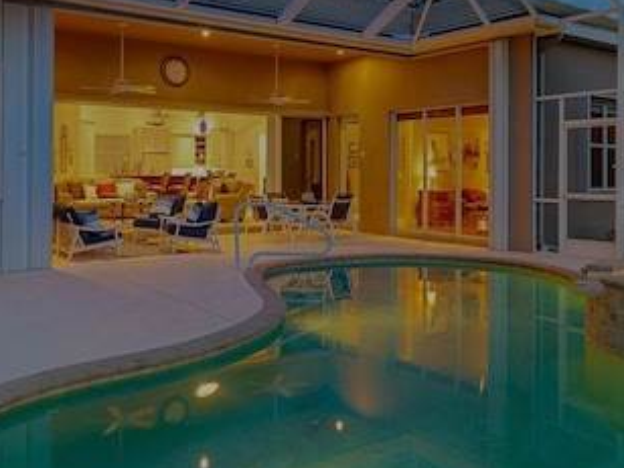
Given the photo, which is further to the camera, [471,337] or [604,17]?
[604,17]

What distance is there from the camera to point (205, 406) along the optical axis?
475 centimetres

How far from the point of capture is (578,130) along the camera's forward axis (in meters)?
11.4

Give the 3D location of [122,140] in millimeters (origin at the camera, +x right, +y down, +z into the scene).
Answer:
(-4886, -2430, 18352)

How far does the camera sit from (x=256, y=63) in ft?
45.9

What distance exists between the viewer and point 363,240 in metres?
13.2

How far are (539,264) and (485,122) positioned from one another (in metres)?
3.44

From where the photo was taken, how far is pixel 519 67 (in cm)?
1124

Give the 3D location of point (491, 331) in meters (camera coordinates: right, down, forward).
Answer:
(1.70, 0.90, 6.85)

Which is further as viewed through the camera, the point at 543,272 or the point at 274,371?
the point at 543,272

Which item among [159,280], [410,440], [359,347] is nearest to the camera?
[410,440]

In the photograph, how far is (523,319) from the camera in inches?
290

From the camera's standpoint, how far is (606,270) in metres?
6.99

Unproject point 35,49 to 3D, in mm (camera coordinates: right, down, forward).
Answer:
(-3541, -2369, 9010)

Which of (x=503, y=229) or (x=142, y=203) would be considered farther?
(x=142, y=203)

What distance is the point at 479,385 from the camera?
527cm

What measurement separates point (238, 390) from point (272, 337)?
1.34 meters

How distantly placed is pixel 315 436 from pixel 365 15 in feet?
29.3

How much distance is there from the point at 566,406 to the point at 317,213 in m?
8.90

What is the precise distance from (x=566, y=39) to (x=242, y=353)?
8214mm

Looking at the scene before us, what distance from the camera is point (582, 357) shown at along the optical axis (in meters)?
6.02

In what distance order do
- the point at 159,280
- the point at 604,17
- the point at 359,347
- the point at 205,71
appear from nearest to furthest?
the point at 359,347
the point at 159,280
the point at 604,17
the point at 205,71

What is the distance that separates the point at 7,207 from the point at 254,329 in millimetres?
4498
